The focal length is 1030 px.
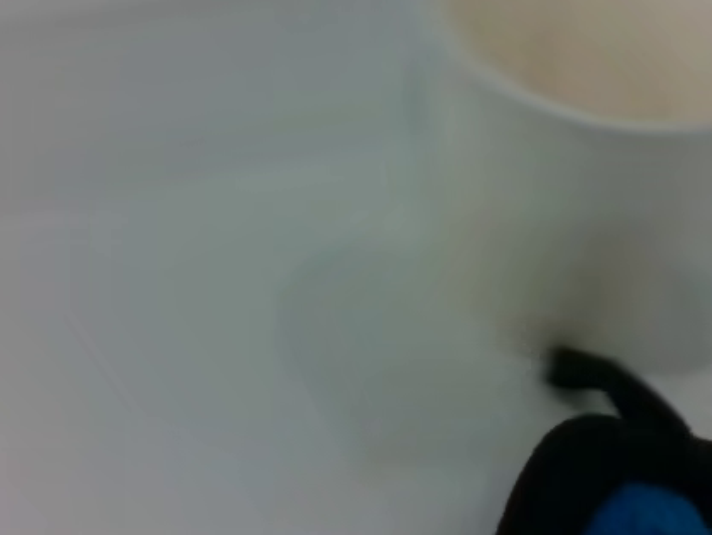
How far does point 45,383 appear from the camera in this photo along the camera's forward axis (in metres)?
0.216

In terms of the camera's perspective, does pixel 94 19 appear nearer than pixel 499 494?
No

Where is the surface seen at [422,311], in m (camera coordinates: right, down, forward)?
(0.015, 0.010, 0.233)

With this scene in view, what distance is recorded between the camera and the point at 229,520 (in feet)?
0.655

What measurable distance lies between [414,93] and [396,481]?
4.50 inches

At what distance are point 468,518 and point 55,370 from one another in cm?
9.0

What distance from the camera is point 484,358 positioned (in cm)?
22.6

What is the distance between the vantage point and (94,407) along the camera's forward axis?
21.3cm

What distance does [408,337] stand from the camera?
228 millimetres

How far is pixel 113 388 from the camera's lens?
8.50 inches

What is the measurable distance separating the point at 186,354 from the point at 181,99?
3.08 inches

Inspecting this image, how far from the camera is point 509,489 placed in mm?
206

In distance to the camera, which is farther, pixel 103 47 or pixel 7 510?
pixel 103 47

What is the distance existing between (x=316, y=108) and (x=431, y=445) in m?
0.101

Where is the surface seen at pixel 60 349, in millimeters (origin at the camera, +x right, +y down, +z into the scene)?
(-62, 17, 221)

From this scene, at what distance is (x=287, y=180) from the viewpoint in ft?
0.834
